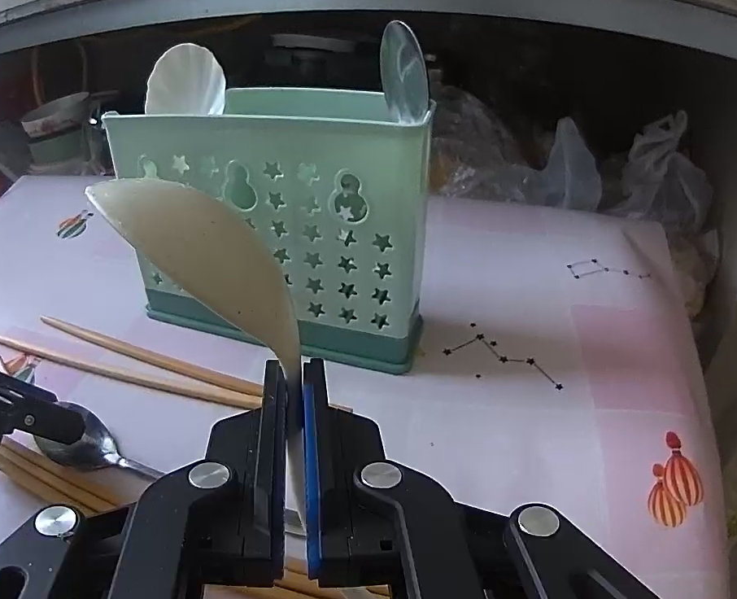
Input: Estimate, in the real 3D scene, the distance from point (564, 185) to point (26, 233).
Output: 56.5 centimetres.
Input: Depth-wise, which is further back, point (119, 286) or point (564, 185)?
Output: Point (564, 185).
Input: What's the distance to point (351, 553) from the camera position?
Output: 7.0 centimetres.
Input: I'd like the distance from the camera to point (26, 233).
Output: 41.3 centimetres.
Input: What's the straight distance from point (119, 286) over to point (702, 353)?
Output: 60.9 centimetres.
